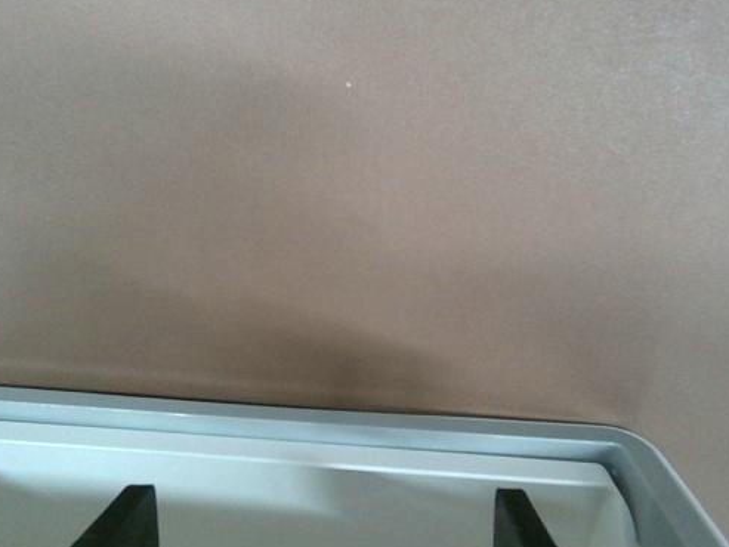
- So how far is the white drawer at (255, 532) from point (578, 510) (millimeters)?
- 111mm.
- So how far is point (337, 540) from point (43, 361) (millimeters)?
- 131mm.
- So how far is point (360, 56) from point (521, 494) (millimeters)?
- 132mm.
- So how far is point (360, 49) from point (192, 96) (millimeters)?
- 54mm.
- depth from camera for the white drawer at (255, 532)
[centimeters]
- 19.8cm.
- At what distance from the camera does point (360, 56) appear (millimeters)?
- 175mm.
